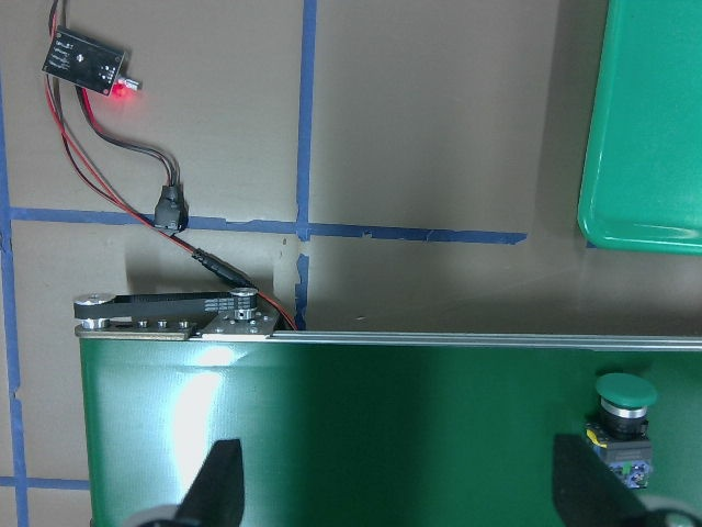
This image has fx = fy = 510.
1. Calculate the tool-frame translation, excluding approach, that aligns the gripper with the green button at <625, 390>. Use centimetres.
17.8 centimetres right, then 5.3 centimetres down
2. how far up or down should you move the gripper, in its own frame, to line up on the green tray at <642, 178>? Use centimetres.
9.9 centimetres up
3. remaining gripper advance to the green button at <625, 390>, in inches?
7.7 inches
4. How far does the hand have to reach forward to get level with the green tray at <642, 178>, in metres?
0.271 metres
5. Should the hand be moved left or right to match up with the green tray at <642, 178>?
right
